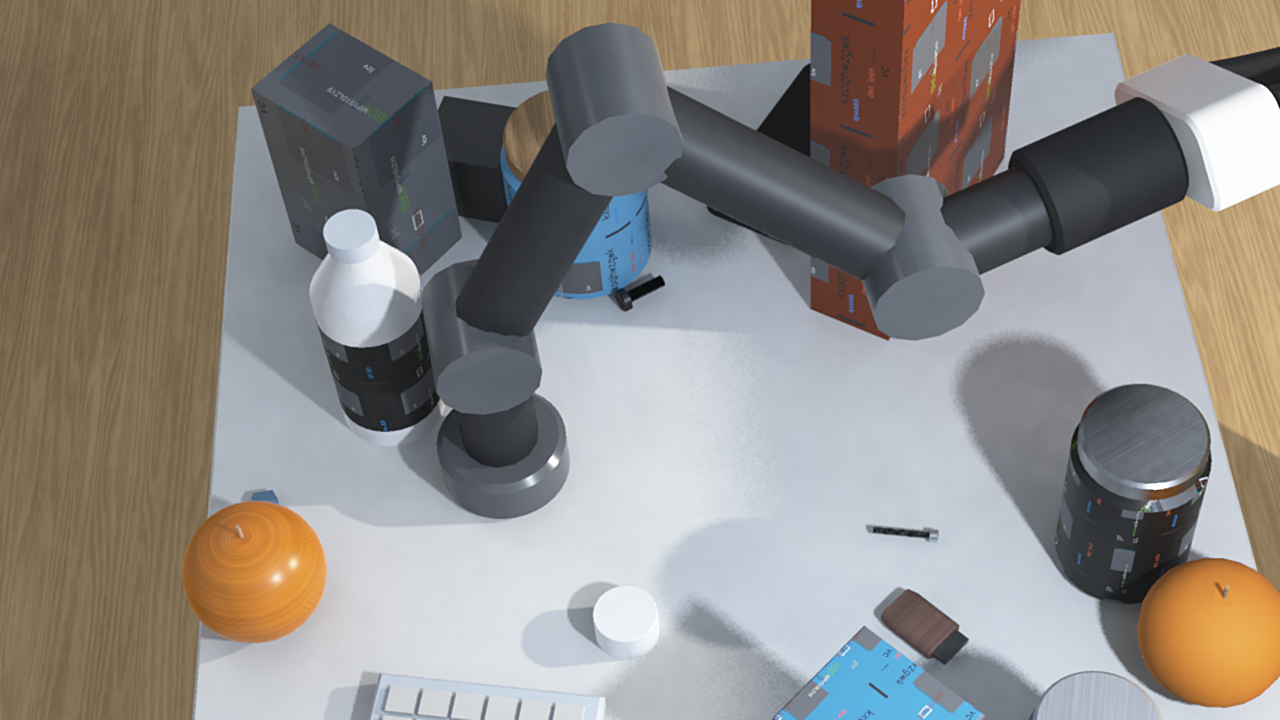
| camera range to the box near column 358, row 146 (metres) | 1.30 |
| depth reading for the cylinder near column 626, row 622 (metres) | 1.24 |
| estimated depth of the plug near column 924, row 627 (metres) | 1.24 |
